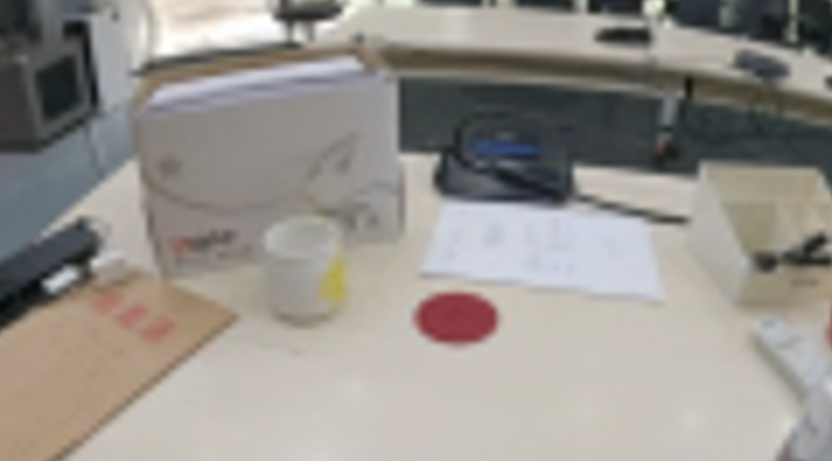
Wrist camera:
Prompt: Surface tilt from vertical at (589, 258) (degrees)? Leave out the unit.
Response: 89

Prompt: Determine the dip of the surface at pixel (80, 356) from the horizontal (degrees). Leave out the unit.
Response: 1

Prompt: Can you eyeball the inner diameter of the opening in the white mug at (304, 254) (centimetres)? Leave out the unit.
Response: 7.6

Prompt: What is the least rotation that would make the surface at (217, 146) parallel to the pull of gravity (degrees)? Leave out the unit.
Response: 2

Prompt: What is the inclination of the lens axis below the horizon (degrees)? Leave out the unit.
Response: 29

